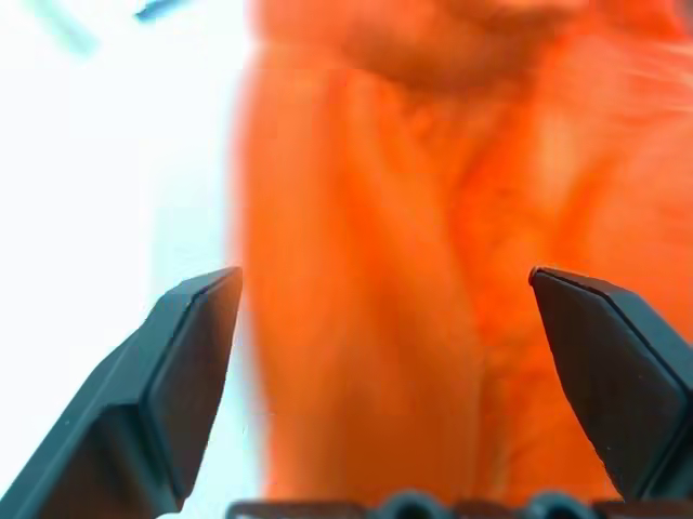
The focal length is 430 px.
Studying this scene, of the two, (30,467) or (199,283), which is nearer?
(30,467)

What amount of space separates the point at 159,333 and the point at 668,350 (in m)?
0.08

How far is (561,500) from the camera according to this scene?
0.184 ft

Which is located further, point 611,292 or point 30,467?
point 611,292

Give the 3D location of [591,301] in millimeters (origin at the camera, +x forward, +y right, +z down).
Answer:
(81, 47, 8)

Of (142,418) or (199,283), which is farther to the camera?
(199,283)

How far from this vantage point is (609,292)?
79 mm

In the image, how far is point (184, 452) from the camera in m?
0.07

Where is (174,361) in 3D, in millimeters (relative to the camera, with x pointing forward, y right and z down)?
(68, -27, 16)

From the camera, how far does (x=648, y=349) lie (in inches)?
2.66

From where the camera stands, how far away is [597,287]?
8.2 cm

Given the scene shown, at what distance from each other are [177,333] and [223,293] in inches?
0.76

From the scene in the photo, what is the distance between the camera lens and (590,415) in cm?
8.2

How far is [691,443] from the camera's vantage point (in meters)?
0.06

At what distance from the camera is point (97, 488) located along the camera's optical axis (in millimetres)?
58

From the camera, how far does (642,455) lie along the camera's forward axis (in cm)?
6.9

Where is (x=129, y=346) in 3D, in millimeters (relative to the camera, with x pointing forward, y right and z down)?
(69, -35, 14)
